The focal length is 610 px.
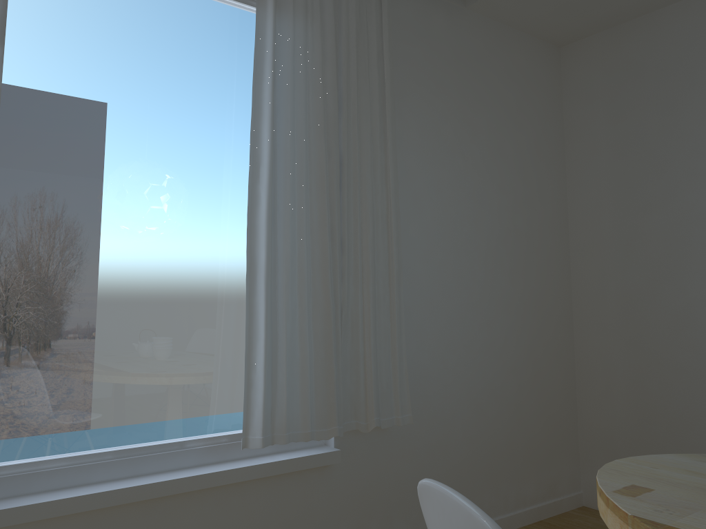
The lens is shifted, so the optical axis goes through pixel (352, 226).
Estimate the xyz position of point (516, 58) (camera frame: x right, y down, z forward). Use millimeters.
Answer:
(934, -959, 3497)

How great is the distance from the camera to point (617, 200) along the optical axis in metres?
3.40

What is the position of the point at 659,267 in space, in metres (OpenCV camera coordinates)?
(1.60, 0.22, 3.18)

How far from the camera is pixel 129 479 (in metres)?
2.05

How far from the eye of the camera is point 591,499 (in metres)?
3.39

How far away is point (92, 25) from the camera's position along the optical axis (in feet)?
7.15

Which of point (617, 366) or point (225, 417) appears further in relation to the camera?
point (617, 366)

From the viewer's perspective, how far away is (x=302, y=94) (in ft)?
8.12

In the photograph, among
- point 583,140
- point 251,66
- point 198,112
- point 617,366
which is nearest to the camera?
point 198,112

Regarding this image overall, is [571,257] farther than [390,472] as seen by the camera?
Yes

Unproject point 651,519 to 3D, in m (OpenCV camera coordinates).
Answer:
(0.56, 0.55, 1.13)

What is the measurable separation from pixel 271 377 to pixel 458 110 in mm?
1693

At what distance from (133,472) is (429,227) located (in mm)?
1640

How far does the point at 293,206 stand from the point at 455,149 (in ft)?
3.60

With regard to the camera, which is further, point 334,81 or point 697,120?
point 697,120

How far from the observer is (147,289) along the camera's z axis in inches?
86.5

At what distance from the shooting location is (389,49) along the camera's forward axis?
2.81m

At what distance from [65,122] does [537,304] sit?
251 centimetres

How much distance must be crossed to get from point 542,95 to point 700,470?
2.56m

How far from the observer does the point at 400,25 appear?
2967mm

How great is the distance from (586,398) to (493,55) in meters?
2.00

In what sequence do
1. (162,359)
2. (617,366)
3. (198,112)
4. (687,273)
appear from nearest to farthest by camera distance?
1. (162,359)
2. (198,112)
3. (687,273)
4. (617,366)

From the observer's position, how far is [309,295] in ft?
7.81
